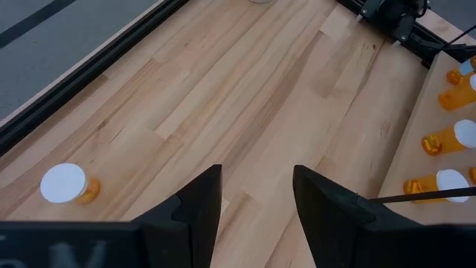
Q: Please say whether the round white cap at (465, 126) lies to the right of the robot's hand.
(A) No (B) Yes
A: B
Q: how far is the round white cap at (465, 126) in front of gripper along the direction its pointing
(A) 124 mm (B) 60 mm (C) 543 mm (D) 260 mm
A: D
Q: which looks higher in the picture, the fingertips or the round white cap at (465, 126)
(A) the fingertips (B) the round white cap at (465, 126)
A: B
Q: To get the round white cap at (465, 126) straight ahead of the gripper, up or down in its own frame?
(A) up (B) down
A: B
